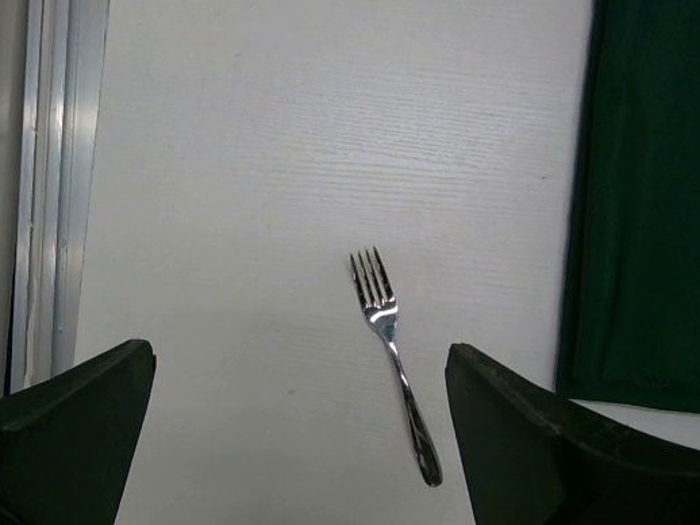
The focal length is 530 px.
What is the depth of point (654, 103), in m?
0.332
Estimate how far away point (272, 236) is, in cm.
35.8
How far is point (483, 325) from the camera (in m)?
0.350
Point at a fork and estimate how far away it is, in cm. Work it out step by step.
Position in the image: (377, 302)
Opposite edges: (361, 252), (438, 485)
Size in the image = √((438 - 361)² + (485 - 252)²) = 245 px
Real size ≈ 16.4 cm
Distance from the camera = focal length × real size / size in the image = 530 × 16.4 / 245 = 35.5 cm
